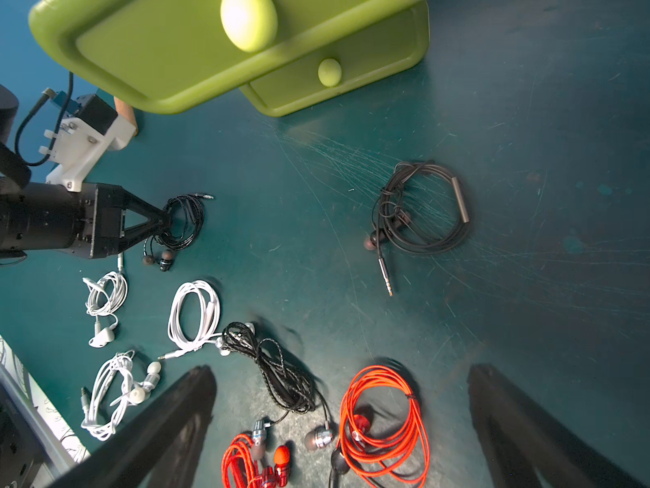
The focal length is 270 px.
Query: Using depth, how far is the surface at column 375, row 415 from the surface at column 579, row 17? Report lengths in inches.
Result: 14.7 inches
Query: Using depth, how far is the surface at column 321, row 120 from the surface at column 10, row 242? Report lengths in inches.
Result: 12.1 inches
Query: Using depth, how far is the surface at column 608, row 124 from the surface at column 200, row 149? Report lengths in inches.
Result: 17.4 inches
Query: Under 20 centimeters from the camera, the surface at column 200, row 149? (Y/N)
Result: N
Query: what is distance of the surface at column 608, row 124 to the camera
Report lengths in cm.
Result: 20.4 centimeters
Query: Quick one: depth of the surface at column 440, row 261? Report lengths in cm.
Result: 22.8 centimeters
